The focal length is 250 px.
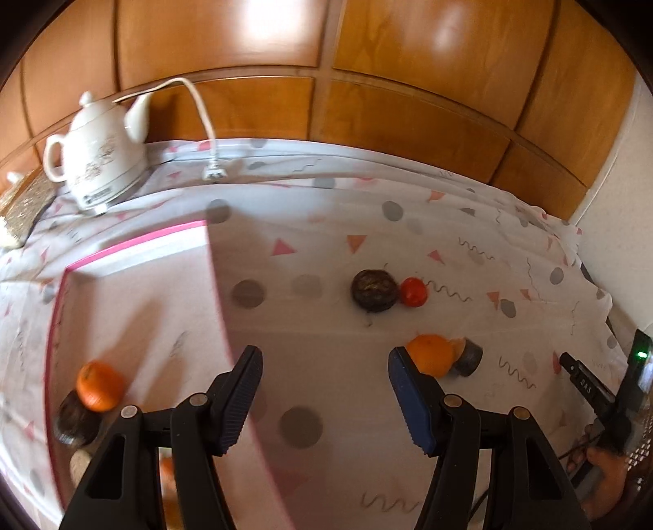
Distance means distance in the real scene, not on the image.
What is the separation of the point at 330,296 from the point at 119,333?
0.664ft

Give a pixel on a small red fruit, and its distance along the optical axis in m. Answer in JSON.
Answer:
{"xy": [413, 292], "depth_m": 0.226}

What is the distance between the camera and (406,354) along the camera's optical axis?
102mm

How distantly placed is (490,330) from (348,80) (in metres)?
0.403

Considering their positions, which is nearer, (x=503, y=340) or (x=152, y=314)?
(x=152, y=314)

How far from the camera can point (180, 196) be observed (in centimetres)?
24.7

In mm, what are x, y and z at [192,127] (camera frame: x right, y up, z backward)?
(-233, 277, -334)

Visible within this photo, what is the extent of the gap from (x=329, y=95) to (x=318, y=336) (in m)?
0.360

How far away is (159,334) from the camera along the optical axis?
174mm

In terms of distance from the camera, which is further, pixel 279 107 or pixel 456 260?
pixel 279 107

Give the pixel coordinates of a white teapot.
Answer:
[98, 163]

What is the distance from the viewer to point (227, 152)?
354 millimetres

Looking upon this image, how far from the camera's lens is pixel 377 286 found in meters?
0.218

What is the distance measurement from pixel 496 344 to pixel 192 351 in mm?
297

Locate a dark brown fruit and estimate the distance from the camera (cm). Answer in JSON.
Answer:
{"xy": [374, 290], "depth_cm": 21.6}

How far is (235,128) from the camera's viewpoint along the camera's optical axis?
350 millimetres

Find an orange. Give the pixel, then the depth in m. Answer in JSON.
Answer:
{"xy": [432, 360], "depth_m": 0.173}

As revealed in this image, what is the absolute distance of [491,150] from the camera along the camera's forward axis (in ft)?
1.189

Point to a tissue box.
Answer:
(23, 204)

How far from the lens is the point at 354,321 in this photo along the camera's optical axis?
217mm

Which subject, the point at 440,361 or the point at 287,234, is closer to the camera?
the point at 440,361

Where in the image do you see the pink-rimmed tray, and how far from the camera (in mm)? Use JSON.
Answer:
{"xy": [180, 289], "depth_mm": 202}

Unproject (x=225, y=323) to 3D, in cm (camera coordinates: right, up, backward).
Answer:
(-8.0, -3.2, -19.2)
